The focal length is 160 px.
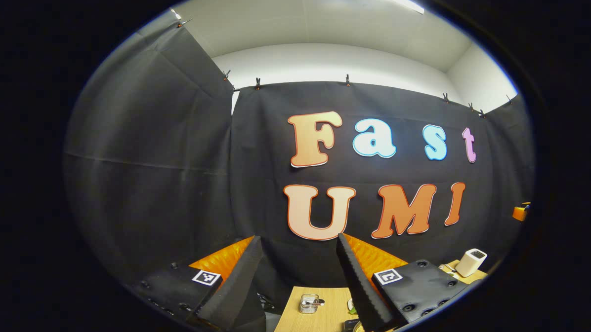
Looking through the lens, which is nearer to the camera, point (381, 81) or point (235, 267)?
point (235, 267)

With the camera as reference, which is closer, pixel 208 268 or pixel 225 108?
pixel 208 268

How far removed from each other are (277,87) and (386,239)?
0.988 meters

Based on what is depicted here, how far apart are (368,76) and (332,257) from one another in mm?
1008

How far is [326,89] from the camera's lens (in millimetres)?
637

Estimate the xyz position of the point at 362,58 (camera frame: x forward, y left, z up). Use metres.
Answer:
(0.596, -0.351, 0.645)

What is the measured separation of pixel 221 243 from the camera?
0.633 m

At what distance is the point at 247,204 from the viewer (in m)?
0.712

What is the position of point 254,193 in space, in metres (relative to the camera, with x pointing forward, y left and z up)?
(0.717, 0.192, -0.148)

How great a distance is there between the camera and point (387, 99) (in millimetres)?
569

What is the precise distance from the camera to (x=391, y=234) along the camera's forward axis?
22.41 inches

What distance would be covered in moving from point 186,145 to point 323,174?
54.3 cm

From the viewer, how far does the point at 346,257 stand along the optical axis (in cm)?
9.0

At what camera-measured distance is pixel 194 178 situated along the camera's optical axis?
20.76 inches

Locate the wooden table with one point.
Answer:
(321, 320)

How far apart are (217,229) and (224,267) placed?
0.699m

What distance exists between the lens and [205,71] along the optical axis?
0.501 m

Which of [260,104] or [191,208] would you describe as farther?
[260,104]

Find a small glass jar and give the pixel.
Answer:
[309,303]
